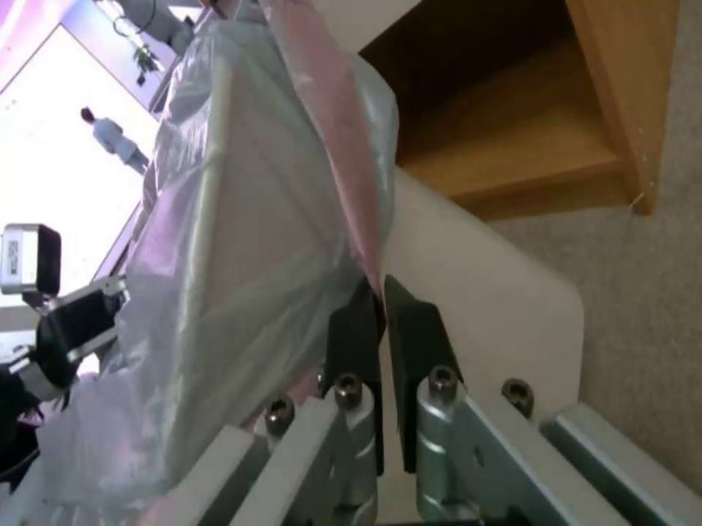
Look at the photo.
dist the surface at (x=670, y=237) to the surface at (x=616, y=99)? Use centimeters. 13.3 cm
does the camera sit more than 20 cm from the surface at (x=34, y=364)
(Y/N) Y
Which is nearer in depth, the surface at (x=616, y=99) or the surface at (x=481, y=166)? the surface at (x=616, y=99)
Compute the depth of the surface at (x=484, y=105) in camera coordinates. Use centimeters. 57.1 cm
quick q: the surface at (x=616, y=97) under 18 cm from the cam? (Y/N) N
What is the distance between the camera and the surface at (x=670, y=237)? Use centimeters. 37.3 cm
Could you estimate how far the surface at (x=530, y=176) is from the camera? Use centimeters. 44.9 cm
